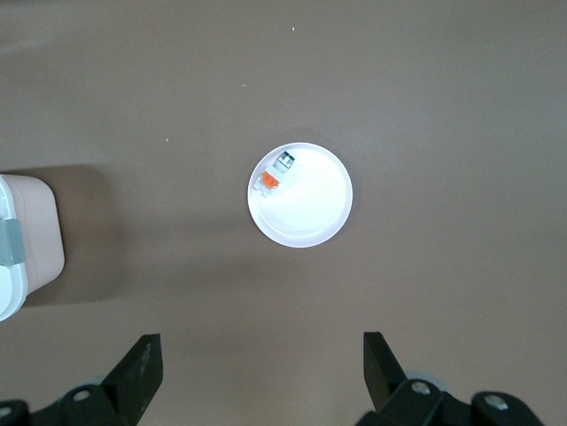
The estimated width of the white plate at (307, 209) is 7.2in.
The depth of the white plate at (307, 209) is 24.4in.
